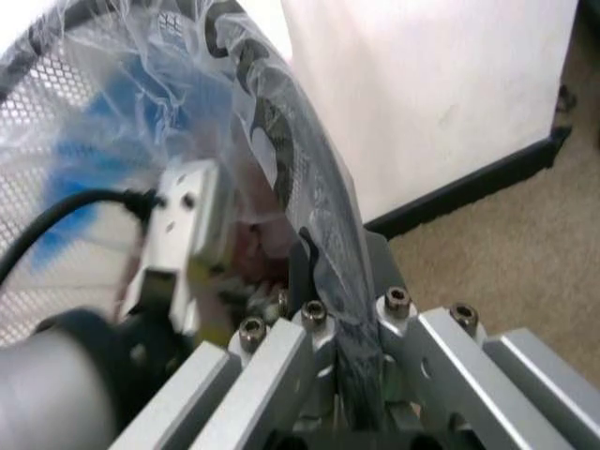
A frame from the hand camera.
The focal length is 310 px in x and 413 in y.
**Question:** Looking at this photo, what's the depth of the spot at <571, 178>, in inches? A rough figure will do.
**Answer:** 20

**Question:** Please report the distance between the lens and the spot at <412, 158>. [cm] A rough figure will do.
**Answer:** 48

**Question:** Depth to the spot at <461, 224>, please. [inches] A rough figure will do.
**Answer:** 21

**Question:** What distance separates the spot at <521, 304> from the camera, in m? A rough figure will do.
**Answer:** 0.44

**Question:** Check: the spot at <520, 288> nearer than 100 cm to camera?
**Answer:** yes

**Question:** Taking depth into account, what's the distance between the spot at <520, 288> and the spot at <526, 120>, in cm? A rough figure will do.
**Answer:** 19

